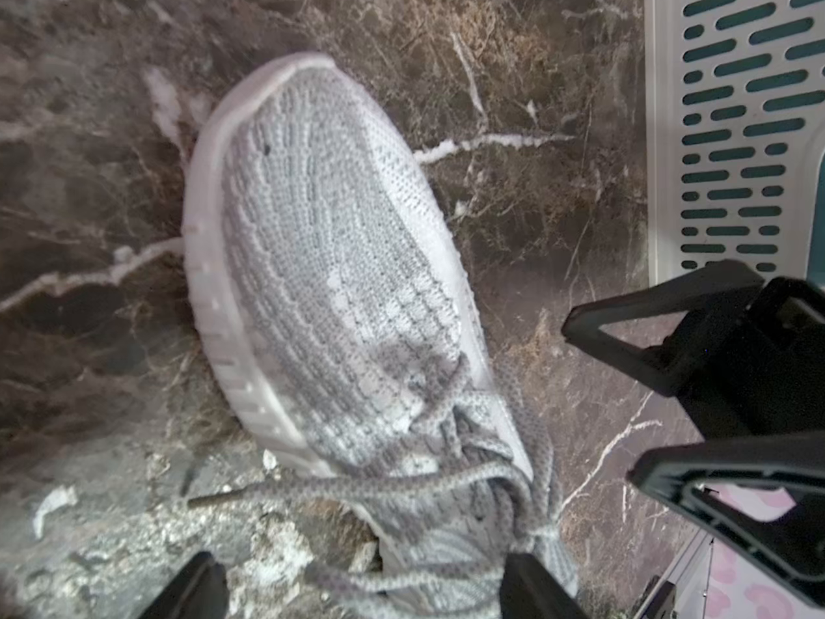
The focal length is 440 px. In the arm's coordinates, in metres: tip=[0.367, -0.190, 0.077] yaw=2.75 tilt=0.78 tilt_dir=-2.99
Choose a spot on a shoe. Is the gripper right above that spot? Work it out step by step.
Shoe: at (328, 286)
Spot straight below the gripper: (250, 485)
Offset right in the picture ≈ 0.010 m
Offset up in the picture ≈ 0.058 m
Picture right, in the arm's axes = (cos(yaw), sin(yaw)) = (cos(2.75), sin(2.75)) = (-0.924, 0.382)
Picture up, in the arm's axes = (-sin(yaw), cos(yaw)) = (-0.382, -0.924)
Move = offset right · picture right + offset up · picture up = 0.010 · (-0.924, 0.382) + 0.058 · (-0.382, -0.924) = (-0.031, -0.050) m
Target = tip + move = (0.367, -0.190) + (-0.031, -0.050) = (0.336, -0.240) m
Distance to move = √((-0.031)² + (-0.050)²) = 0.059 m
Lined up (within 0.02 m)? 0.059 ≥ 0.02, so no
